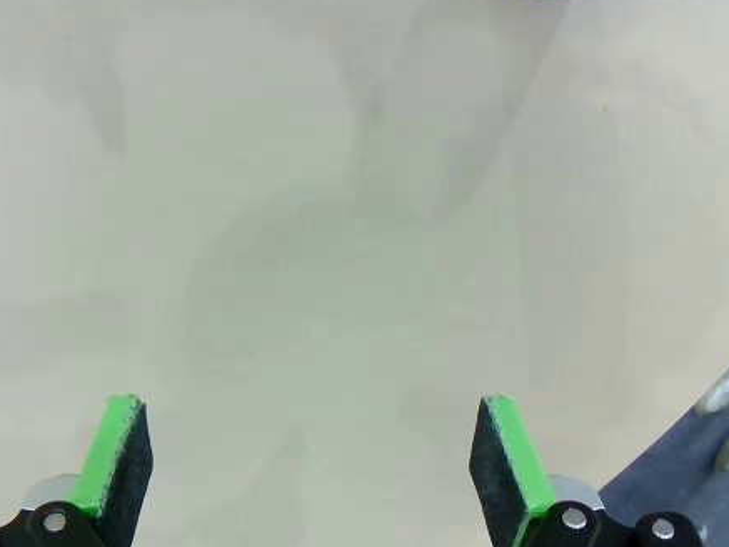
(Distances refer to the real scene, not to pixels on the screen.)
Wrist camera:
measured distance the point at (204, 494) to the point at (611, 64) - 0.262 m.
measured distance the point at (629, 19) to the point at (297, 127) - 0.150 m.
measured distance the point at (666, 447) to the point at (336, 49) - 1.822 m.
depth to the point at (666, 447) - 1.641 m.
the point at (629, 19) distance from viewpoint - 0.226 m.
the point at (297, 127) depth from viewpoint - 0.212 m.
